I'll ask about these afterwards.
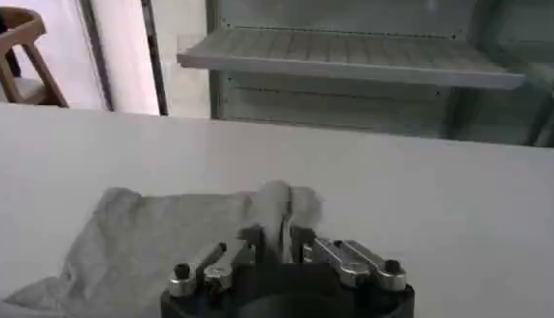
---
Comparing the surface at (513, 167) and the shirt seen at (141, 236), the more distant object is the surface at (513, 167).
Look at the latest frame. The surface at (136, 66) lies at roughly 158.3 cm from the camera.
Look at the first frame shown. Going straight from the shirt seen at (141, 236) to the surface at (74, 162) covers 13.3 cm.
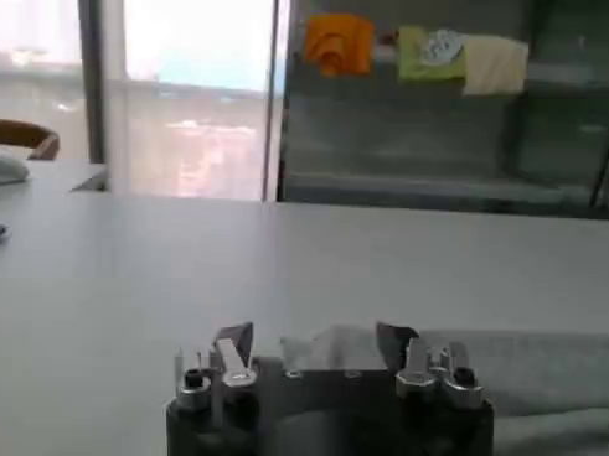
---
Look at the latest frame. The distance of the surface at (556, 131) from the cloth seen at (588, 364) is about 135.1 cm.
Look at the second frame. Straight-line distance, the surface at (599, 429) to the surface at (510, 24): 165.6 cm.
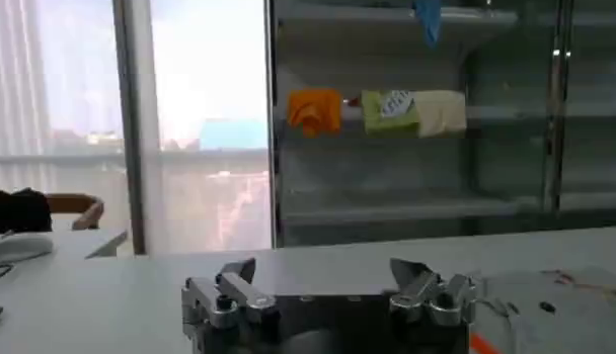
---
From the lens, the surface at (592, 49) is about 164.2 cm away.
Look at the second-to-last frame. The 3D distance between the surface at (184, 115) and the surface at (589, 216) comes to 146.4 cm.
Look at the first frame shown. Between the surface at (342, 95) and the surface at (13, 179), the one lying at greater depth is the surface at (342, 95).
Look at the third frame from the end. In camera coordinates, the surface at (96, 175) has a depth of 27.9 cm.
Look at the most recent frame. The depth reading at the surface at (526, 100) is 124.5 cm.
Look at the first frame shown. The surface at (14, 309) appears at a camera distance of 16.8 cm.
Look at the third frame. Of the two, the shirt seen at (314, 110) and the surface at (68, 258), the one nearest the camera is the surface at (68, 258).
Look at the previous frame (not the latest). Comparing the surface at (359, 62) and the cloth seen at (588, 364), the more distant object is the surface at (359, 62).
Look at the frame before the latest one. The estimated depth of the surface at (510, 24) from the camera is 151.8 cm.
